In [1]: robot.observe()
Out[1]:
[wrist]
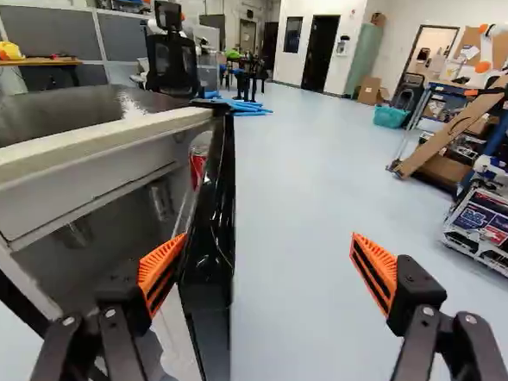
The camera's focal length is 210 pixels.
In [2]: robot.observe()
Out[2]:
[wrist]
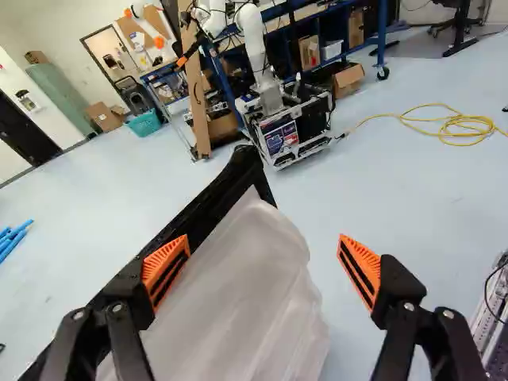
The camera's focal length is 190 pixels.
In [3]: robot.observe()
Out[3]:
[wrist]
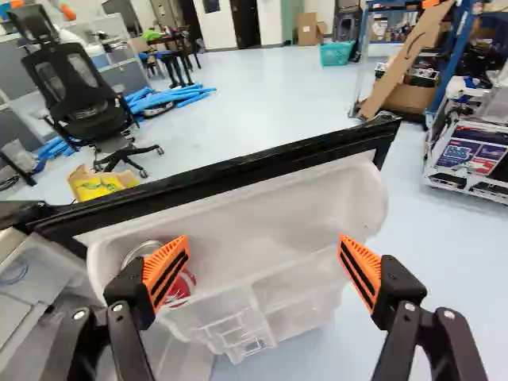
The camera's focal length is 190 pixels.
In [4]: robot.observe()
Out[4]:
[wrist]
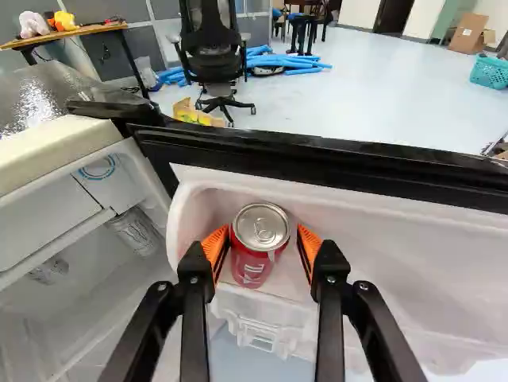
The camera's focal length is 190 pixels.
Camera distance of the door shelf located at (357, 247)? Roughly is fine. 0.2 m
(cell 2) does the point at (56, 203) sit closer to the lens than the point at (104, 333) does no
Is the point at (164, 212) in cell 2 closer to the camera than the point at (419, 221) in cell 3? no
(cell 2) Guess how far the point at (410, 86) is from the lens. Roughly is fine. 1.9 m
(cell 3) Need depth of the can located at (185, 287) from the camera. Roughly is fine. 0.3 m
